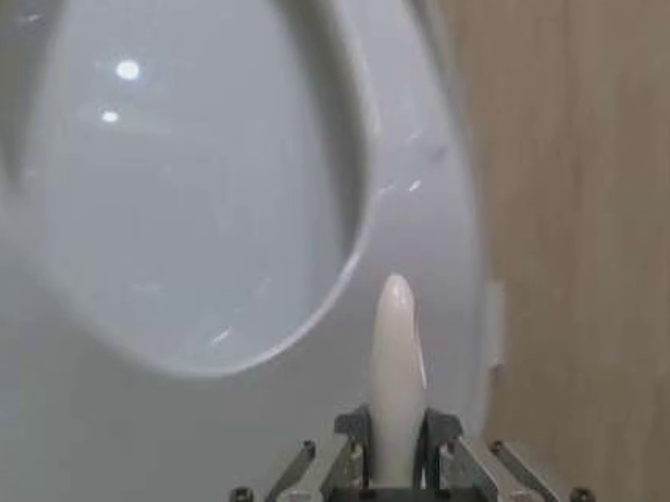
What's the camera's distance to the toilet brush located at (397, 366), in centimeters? 18.3 cm
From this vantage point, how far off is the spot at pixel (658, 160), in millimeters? 563 mm
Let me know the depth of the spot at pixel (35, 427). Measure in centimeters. 22.7 cm
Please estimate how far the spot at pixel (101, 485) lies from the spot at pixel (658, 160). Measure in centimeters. 60.3 cm
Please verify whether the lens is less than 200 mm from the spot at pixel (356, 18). nope
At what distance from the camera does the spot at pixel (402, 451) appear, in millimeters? 175 mm
